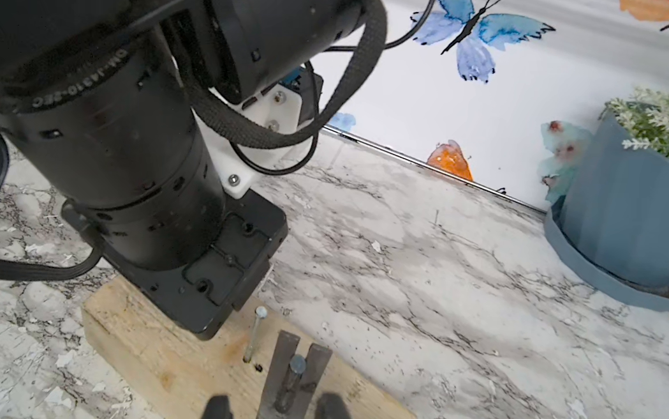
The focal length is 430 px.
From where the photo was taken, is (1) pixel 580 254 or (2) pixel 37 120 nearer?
(2) pixel 37 120

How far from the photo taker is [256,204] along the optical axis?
0.626 ft

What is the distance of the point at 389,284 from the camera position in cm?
38.9

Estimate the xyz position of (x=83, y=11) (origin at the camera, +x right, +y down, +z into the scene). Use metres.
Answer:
(-0.048, -0.035, 0.072)

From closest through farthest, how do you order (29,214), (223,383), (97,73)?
(97,73)
(223,383)
(29,214)

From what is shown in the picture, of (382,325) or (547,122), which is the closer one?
(382,325)

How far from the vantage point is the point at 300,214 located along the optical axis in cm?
42.3

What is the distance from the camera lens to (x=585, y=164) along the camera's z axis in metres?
0.46

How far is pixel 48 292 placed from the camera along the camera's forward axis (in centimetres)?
29.2

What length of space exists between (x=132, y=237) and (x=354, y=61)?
9.8 centimetres

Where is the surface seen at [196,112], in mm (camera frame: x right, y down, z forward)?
(-43, -28, 126)

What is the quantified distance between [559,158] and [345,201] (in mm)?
257

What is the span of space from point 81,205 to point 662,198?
0.44 meters

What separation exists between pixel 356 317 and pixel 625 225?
0.840 feet

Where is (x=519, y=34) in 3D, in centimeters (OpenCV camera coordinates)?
(19.0, -17.4, 47.7)

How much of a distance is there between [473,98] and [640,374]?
0.28 meters

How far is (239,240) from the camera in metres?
0.18

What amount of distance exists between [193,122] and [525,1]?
436mm

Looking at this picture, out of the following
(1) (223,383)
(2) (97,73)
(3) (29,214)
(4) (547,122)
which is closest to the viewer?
(2) (97,73)

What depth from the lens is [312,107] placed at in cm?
16.4

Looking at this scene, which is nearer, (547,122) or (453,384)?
(453,384)

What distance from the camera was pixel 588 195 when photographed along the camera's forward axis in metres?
0.45

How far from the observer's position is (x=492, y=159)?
0.55m
